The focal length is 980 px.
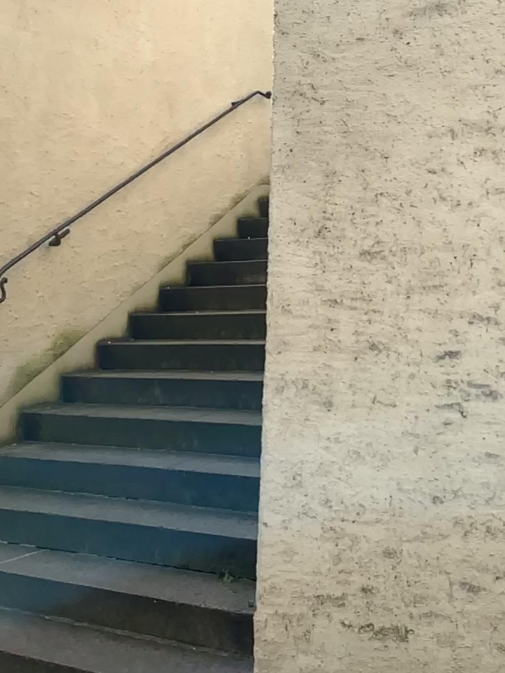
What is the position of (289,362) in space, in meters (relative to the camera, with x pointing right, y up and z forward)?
(0.12, -0.08, 3.19)

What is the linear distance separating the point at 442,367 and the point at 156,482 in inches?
83.2

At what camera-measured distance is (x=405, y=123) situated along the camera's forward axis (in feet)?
10.2

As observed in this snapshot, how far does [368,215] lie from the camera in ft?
10.3

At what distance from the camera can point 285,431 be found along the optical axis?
319cm

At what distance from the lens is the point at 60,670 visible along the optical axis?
3824mm

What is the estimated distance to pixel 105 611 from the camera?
4.02 metres

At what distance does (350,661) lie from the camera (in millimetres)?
3143

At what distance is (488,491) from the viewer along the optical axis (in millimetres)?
3033

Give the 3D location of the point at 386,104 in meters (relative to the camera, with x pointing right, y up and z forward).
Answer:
(0.44, 0.75, 3.14)

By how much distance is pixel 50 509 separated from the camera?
4.75 meters

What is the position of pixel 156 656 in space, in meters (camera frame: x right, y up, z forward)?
(-0.34, -1.14, 3.62)

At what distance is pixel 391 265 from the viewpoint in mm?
3126
